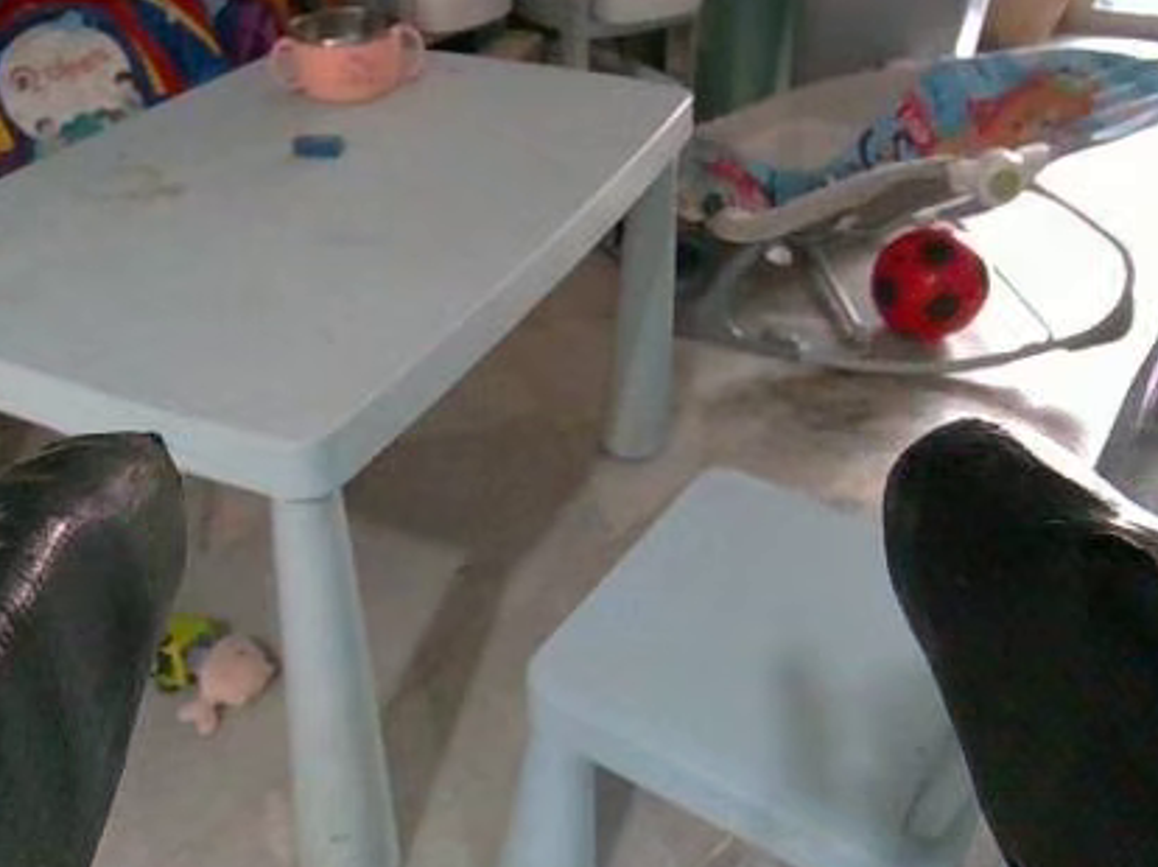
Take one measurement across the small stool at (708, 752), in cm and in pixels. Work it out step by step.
Physical size ≈ 27.3 cm
Endpoints: (528, 686), (967, 847)
Size in the image = √((967 - 528)² + (847 - 686)²) = 468 px
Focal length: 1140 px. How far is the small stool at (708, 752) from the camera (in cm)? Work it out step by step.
Distance = focal length · physical size / size in the image = 1140 · 27.3 / 468 = 66.5 cm
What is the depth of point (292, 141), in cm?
105.5
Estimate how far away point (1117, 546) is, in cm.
7.4
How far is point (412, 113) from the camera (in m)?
1.099
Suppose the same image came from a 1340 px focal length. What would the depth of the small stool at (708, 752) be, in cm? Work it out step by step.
Distance = focal length · physical size / size in the image = 1340 · 27.3 / 468 = 78.2 cm
